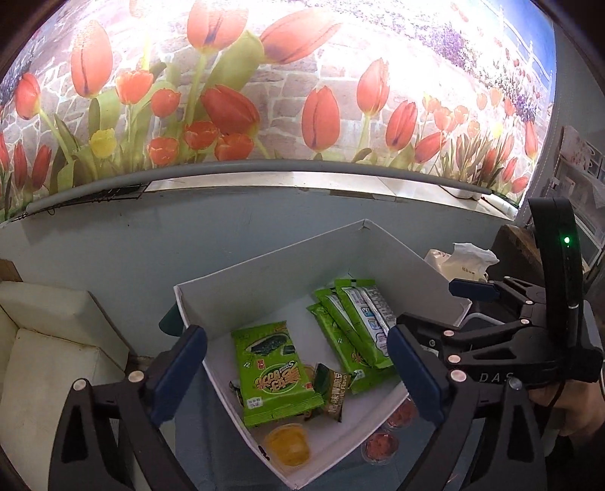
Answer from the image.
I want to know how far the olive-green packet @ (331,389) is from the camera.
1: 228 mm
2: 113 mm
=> 1
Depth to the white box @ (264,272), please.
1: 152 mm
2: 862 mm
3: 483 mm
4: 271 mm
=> 4
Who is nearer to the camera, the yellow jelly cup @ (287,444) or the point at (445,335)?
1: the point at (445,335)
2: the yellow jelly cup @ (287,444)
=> 1
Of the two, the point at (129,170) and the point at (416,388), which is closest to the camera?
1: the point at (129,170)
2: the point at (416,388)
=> 2
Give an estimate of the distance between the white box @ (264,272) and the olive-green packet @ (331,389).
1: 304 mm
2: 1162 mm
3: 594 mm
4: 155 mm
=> 4
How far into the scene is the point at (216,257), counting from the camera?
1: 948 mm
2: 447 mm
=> 2
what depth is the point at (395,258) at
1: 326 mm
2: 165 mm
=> 1
